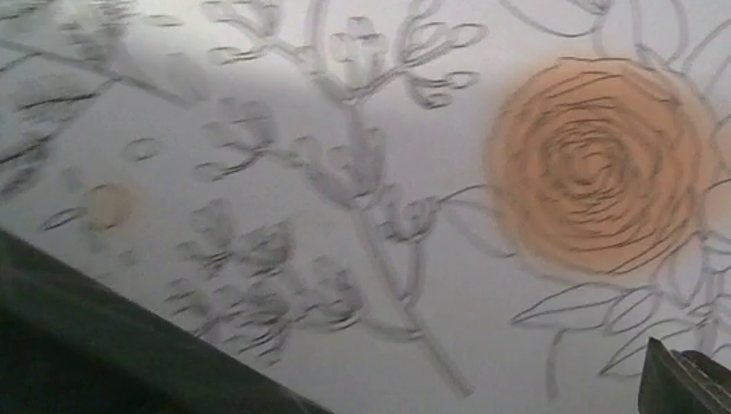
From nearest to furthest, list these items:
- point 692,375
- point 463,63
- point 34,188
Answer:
point 692,375, point 463,63, point 34,188

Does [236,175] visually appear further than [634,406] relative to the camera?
Yes

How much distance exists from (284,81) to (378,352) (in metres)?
0.05

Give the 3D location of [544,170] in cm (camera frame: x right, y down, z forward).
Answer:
(3.2, -0.7, 10.4)

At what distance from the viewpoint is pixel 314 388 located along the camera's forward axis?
11.4 cm

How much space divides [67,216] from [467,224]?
0.08 m

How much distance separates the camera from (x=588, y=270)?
101 millimetres

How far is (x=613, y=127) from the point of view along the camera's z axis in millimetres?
101

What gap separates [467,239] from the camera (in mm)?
107

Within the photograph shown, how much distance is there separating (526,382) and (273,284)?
50 mm

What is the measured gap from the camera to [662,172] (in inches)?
3.87

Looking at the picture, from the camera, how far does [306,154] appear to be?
0.12m

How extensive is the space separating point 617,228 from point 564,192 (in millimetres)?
11

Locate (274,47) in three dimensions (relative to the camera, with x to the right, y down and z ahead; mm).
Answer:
(-18, -31, 118)

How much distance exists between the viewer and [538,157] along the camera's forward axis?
0.10 meters

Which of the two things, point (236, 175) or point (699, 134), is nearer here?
point (699, 134)

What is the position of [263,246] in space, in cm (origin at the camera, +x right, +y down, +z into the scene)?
(-1.9, 0.7, 11.7)

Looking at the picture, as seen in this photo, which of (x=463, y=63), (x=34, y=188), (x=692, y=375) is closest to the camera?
(x=692, y=375)

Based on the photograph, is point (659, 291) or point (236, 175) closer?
point (659, 291)

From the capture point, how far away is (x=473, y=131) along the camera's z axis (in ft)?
0.35

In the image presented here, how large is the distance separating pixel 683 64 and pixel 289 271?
8.1 centimetres

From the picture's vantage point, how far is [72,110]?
129 millimetres

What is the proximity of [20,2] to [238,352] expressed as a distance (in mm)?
88
